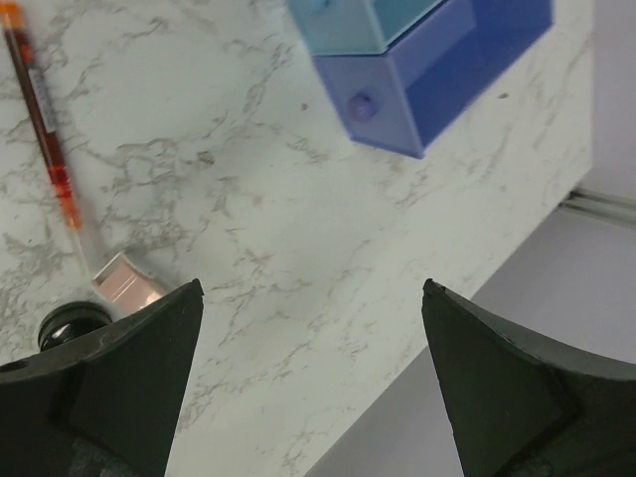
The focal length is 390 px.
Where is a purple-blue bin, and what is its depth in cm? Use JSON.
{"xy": [396, 98], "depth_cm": 23.8}
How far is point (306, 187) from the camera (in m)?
0.310
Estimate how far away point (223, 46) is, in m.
0.240
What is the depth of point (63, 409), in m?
0.068
